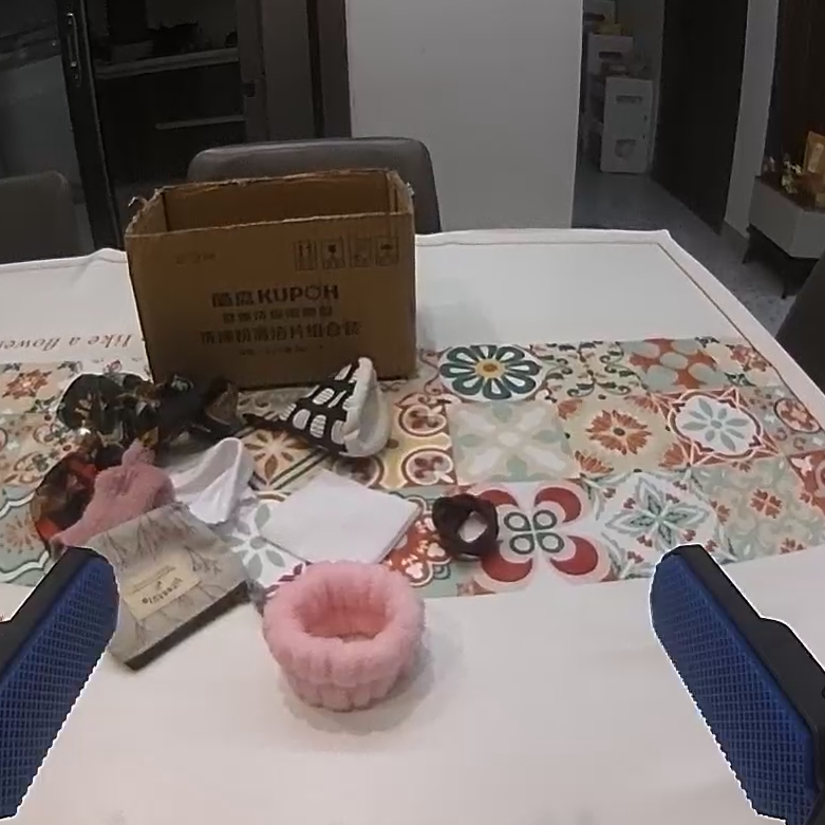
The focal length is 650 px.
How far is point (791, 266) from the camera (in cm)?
220.2
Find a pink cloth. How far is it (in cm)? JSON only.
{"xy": [122, 495], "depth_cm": 40.2}
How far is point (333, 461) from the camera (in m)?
0.48
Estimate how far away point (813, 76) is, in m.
2.09
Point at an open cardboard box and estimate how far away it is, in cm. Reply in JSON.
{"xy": [275, 279], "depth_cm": 50.6}
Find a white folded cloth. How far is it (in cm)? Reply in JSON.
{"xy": [340, 524], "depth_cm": 41.6}
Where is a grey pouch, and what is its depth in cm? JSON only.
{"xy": [169, 585], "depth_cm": 36.3}
